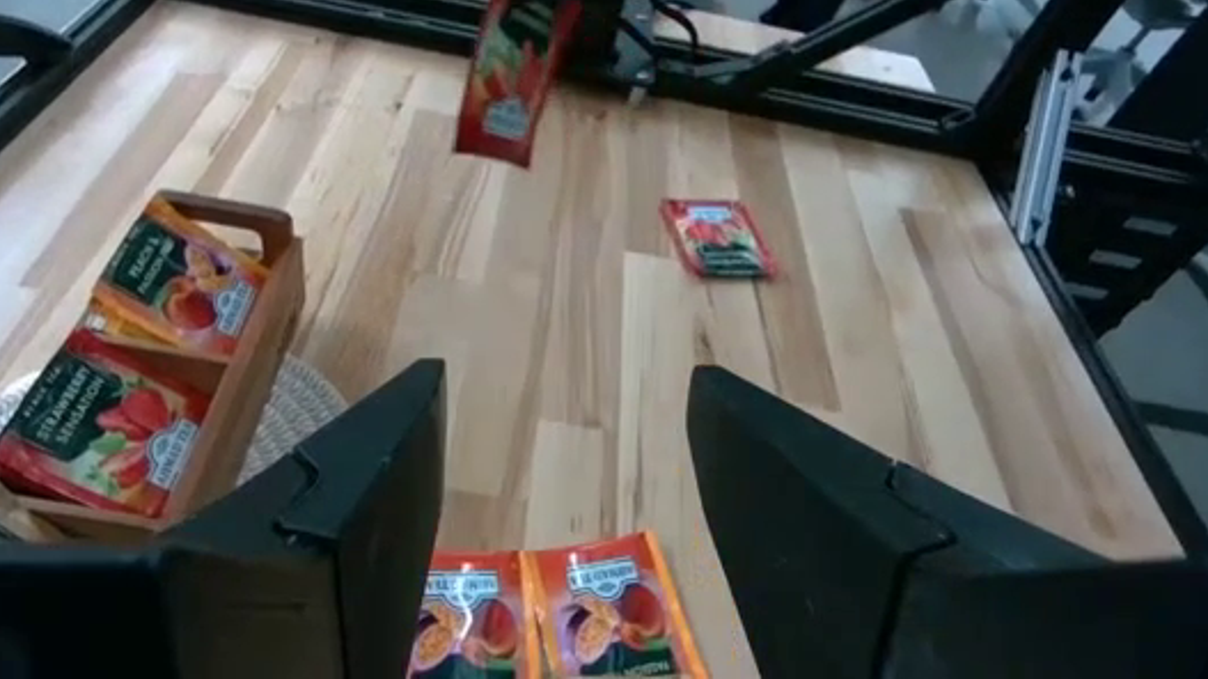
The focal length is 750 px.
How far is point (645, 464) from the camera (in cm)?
38.5
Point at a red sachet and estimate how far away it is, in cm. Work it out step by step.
Position in the image: (528, 26)
Opposite edges: (475, 56), (551, 82)
Apparent size = √((551 - 475)² + (82 - 56)²) = 80 px
Actual size ≈ 3.1 cm
Distance from the camera = focal length × actual size / apparent size = 750 × 3.1 / 80 = 29.1 cm
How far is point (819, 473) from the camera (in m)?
0.073
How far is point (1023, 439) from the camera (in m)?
0.437
